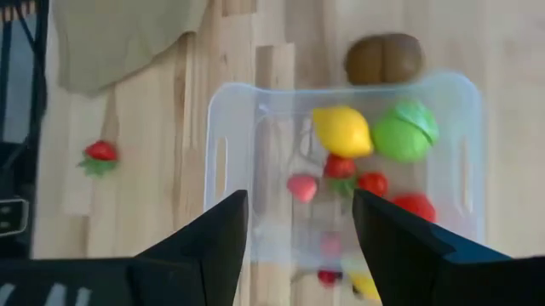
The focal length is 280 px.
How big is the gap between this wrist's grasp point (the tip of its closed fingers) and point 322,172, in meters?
0.17

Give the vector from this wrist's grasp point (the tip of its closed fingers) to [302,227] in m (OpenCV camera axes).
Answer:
(0.016, 0.056, 0.172)

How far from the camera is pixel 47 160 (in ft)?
1.22

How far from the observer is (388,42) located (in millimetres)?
231

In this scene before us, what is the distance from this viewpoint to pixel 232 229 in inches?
3.18

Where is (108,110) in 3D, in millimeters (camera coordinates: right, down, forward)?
(-214, -56, 351)

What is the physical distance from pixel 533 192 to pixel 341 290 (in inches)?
7.45

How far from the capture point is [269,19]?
302mm

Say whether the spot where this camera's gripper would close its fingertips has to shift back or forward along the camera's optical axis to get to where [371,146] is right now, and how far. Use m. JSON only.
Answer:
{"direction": "forward", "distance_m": 0.133}

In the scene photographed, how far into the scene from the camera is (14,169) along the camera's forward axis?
1.253ft

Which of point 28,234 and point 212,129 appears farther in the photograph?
point 28,234

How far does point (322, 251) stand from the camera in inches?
10.83

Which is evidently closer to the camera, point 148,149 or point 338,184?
point 338,184

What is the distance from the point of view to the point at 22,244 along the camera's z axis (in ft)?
1.22

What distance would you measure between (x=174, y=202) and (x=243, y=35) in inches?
8.15

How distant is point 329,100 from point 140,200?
0.821 feet

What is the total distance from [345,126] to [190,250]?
0.653ft

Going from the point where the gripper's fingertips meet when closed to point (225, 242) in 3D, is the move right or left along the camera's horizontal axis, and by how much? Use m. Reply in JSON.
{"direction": "left", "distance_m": 0.024}

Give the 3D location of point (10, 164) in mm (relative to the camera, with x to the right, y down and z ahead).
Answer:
(-373, 15, 384)

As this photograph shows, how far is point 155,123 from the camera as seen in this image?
0.33 metres

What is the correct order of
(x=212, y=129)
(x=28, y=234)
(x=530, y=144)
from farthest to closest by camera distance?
1. (x=28, y=234)
2. (x=212, y=129)
3. (x=530, y=144)

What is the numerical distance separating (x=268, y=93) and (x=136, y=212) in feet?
0.70

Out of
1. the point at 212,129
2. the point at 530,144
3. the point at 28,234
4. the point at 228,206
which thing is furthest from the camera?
the point at 28,234

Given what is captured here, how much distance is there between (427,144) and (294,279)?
0.18 meters

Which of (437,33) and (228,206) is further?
(437,33)

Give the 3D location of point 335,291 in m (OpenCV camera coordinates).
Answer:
(0.058, 0.136, 0.271)

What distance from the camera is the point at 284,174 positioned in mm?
289
